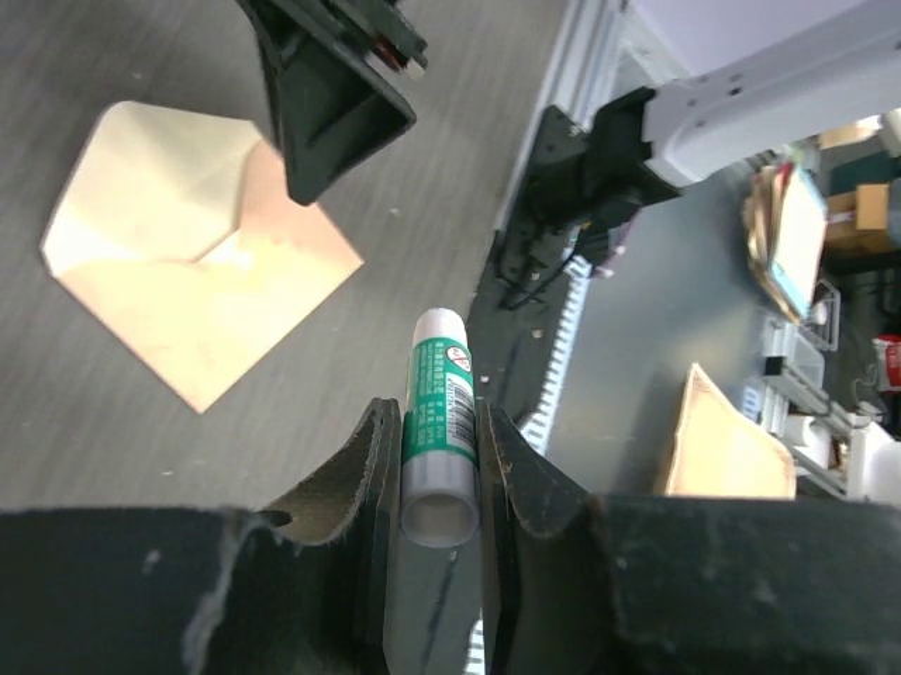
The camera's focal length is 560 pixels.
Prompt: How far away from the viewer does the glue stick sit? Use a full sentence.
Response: In camera coordinates, the glue stick has a depth of 11.3 cm.

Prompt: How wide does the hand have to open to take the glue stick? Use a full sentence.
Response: The real-world width of the glue stick is close to 1.4 cm.

